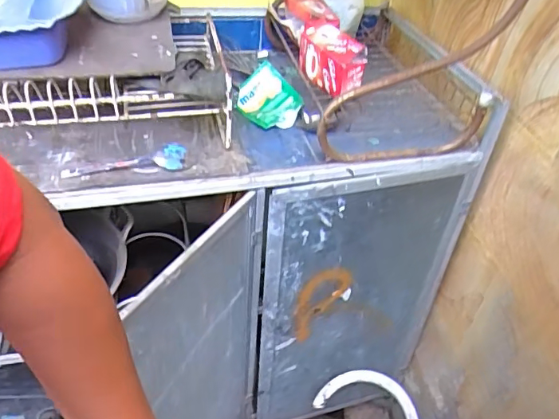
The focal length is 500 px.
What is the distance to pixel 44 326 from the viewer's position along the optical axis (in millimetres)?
317

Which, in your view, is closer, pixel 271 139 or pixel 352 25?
pixel 271 139

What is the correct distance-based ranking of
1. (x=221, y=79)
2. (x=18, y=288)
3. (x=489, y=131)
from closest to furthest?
(x=18, y=288), (x=221, y=79), (x=489, y=131)

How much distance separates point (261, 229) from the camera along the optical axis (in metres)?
0.725

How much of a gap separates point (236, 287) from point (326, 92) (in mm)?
317

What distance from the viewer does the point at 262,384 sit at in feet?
3.066

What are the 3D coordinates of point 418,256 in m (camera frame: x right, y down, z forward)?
(0.232, 0.079, 0.841)

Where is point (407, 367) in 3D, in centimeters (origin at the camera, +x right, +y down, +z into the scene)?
(27.2, 33.8, 107.1)

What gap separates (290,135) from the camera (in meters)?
0.761

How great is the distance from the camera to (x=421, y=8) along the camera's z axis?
92.1 centimetres

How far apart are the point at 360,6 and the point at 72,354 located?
2.652 ft

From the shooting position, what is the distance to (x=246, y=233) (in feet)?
2.292

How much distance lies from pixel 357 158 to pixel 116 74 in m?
0.335

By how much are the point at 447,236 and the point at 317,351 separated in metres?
0.319

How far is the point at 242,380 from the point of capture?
3.141 feet

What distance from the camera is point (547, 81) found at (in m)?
0.651

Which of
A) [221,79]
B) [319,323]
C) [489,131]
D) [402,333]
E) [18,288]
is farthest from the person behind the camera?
[402,333]

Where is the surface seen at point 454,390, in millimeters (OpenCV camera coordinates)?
(320, 331, 918)

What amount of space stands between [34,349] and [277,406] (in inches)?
29.67

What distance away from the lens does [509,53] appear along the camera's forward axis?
0.723m

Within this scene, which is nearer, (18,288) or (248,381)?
(18,288)

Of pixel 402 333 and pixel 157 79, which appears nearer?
pixel 157 79

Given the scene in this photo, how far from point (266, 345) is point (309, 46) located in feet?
1.625
